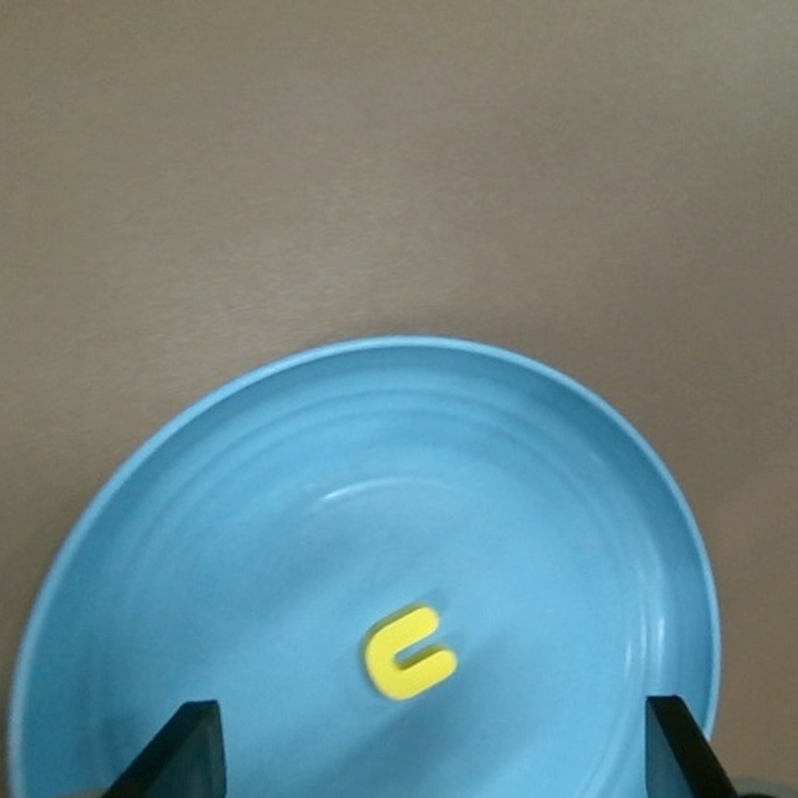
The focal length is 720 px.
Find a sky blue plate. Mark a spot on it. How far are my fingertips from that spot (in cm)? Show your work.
Where the fingertips would meet: pixel (436, 708), depth ≈ 16.4 cm
Sky blue plate: pixel (223, 502), depth ≈ 19.3 cm
Ahead = object depth - fingertip depth = 19.3 - 16.4 = 2.9 cm
Right of the fingertips ≈ -5.9 cm
Down from the fingertips ≈ -4.5 cm
Straight-line distance = √(ahead² + right² + down²) = √(2.9² + (-5.9)² + (-4.5)²) = 8.0 cm
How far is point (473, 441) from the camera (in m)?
0.216
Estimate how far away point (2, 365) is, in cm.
18.2
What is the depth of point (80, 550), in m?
0.167
